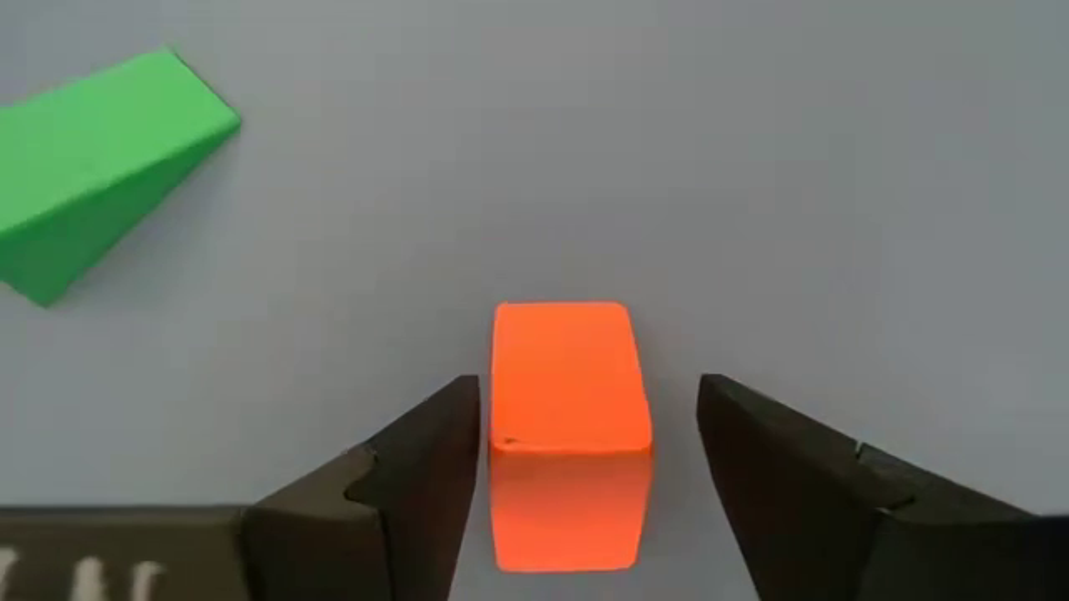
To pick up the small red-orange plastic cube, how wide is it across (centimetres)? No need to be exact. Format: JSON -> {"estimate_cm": 3}
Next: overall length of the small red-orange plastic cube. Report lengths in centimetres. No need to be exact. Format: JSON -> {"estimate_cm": 5}
